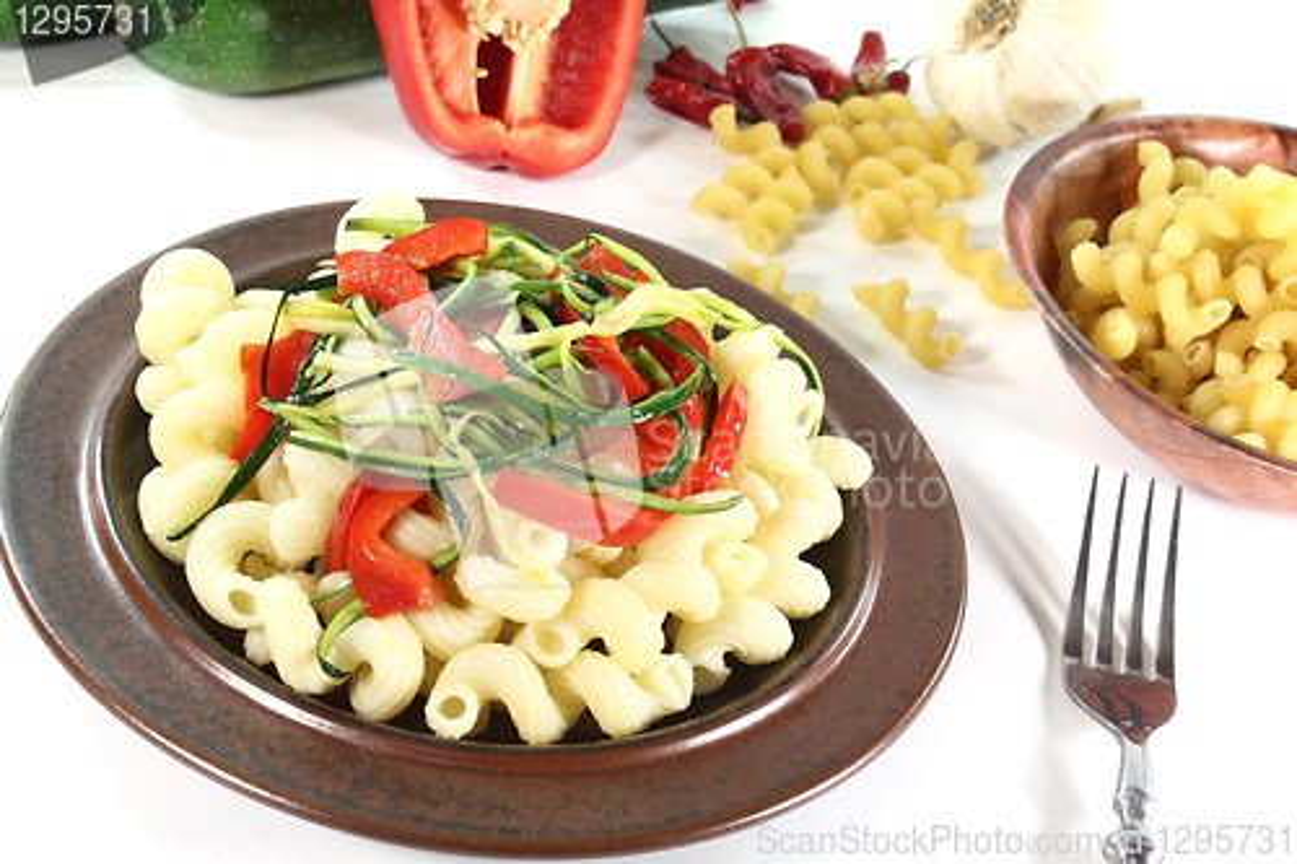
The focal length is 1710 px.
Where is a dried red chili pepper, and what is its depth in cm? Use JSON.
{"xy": [686, 99], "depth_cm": 65.3}
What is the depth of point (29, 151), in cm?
57.0
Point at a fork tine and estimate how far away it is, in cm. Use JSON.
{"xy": [1140, 595], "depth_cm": 42.7}
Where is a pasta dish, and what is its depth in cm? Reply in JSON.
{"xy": [488, 476], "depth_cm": 38.3}
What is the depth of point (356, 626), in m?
0.375
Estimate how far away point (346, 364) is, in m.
0.393
